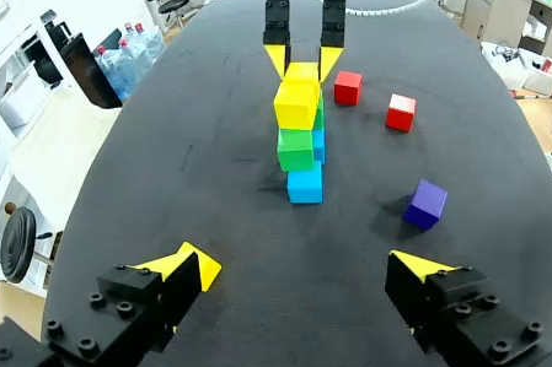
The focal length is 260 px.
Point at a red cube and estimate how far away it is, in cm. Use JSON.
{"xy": [347, 81], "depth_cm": 30.8}
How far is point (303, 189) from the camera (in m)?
0.229
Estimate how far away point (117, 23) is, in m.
1.763
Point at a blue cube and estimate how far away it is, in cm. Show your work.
Position in the image: (306, 184)
Opposite edges: (288, 182), (322, 182)
Apparent size = 322 - 288 = 34 px
Real size ~ 3.1 cm
Distance from the camera = focal length * real size / apparent size = 260 * 3.1 / 34 = 23.7 cm
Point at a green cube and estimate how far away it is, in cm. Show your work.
Position in the image: (295, 142)
Opposite edges: (295, 130), (295, 169)
Apparent size = 169 - 130 = 39 px
Real size ~ 3.5 cm
Distance from the camera = focal length * real size / apparent size = 260 * 3.5 / 39 = 23.3 cm
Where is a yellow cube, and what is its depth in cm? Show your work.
Position in the image: (295, 100)
Opposite edges: (291, 130), (298, 83)
Apparent size = sqrt((298 - 291)**2 + (130 - 83)**2) = 48 px
Real size ~ 4.0 cm
Distance from the camera = focal length * real size / apparent size = 260 * 4.0 / 48 = 21.7 cm
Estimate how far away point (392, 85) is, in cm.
34.3
